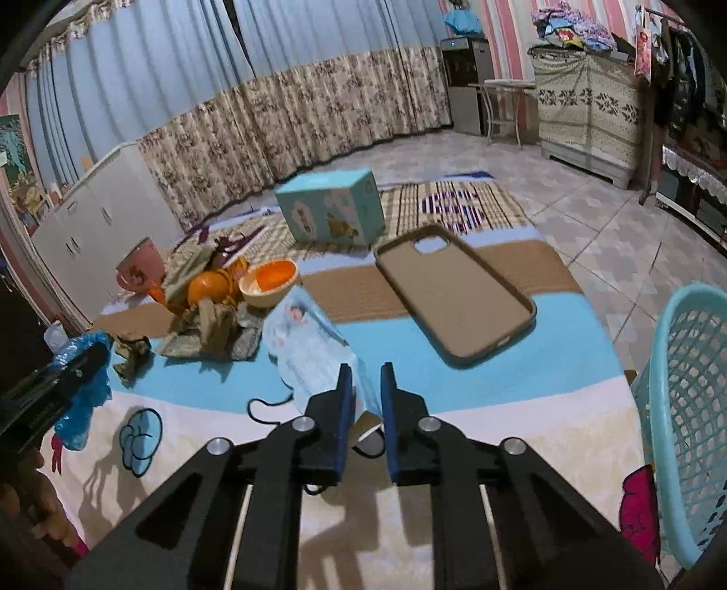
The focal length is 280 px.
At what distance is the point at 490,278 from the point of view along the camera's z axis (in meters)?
0.209

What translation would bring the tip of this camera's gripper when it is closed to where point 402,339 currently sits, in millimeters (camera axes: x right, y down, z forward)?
(26, -7, 65)

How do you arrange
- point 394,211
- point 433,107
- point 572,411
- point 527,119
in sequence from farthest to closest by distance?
point 433,107 → point 527,119 → point 394,211 → point 572,411

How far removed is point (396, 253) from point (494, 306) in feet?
0.363

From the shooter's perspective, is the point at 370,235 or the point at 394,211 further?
the point at 394,211

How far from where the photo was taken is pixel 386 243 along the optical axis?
26.8cm

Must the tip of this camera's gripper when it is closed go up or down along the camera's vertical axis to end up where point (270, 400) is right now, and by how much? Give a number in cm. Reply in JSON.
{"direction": "down", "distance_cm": 3.6}

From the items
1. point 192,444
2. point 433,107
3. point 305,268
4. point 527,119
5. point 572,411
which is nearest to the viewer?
point 572,411

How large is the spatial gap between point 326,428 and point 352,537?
0.086 m

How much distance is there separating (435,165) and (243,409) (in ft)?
6.317

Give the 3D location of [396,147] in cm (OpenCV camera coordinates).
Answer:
(28.8, -135.8, 225.3)

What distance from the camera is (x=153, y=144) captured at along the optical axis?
1.436m

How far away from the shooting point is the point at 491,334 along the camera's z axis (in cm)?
17.2

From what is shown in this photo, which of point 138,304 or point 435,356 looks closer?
point 435,356

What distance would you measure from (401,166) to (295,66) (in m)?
1.270

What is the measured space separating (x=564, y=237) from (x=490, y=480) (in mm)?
1217

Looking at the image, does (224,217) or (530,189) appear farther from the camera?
(224,217)

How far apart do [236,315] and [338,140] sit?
245.0cm

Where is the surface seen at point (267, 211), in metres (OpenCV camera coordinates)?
(-0.162, -0.145, 0.434)

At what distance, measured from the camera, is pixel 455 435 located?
0.070 m

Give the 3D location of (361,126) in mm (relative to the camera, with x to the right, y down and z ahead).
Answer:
(-32, -1578, 2229)

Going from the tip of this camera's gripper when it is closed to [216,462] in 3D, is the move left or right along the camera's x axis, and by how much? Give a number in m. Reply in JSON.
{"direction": "left", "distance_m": 0.040}

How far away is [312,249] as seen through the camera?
311 millimetres

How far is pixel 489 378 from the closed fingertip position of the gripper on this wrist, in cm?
8.1

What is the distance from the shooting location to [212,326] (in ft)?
0.638

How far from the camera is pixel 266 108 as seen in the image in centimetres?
174.8

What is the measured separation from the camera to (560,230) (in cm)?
96.6
